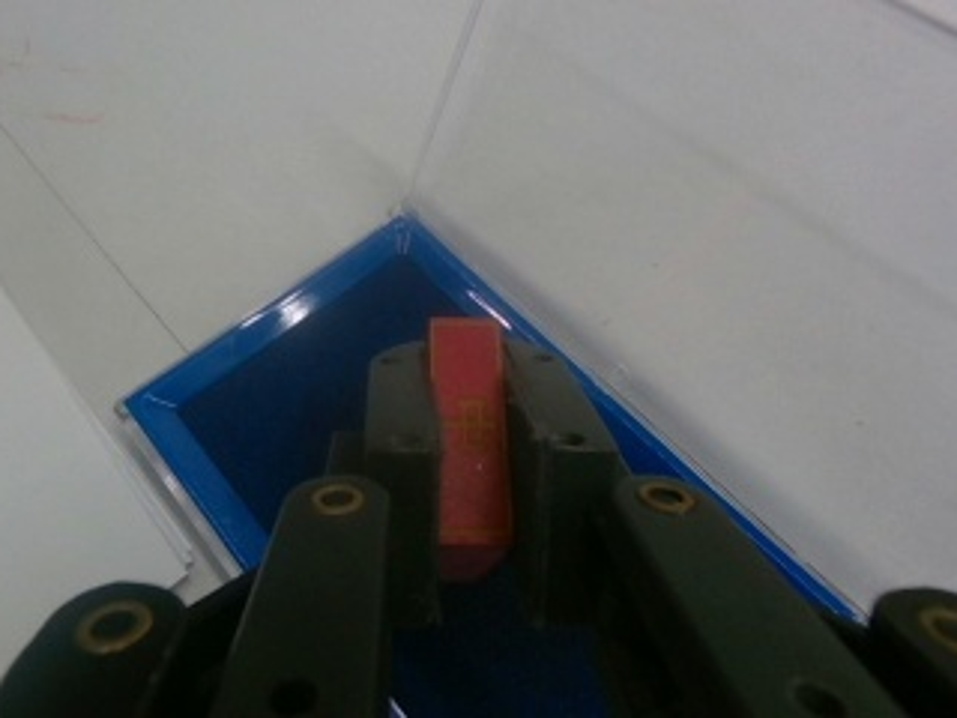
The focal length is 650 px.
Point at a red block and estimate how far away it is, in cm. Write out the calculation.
Location: (471, 450)
Edges: (464, 317), (477, 577)
Apparent span = sqrt((477 - 464)**2 + (577 - 317)**2) = 260 px
Actual span ~ 4.0 cm
Distance = focal length * actual span / apparent span = 650 * 4.0 / 260 = 10.0 cm
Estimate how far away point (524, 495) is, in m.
0.08
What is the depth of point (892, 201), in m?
0.19
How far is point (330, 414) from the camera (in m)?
0.14
